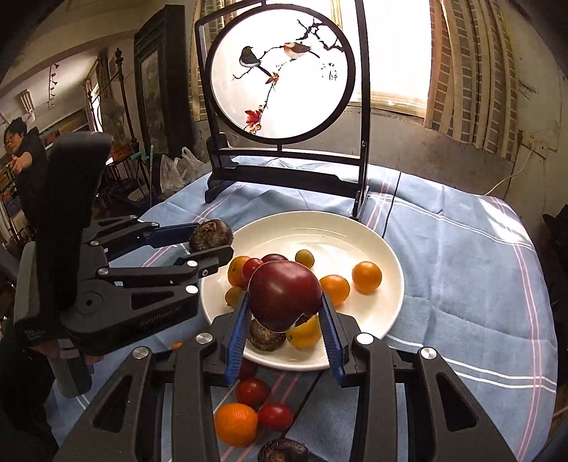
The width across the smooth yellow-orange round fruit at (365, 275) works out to 37 millimeters.
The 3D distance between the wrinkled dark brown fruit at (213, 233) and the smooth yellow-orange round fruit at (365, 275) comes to 177 millimeters.
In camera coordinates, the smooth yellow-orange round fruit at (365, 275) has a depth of 247 millimeters.
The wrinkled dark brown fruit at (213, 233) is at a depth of 178 millimeters.
